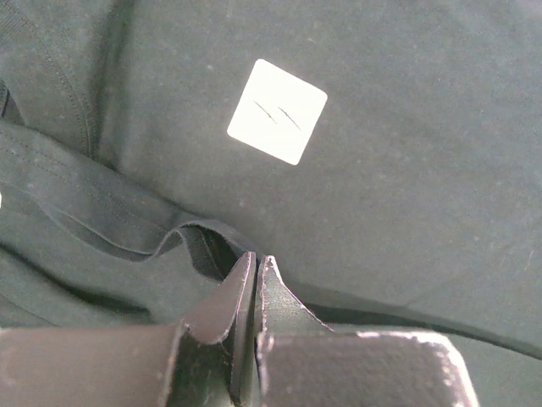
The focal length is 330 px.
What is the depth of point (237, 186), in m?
0.214
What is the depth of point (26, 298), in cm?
18.7
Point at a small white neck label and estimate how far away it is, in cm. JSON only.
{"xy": [279, 109], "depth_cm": 20.8}
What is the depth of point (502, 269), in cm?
28.7
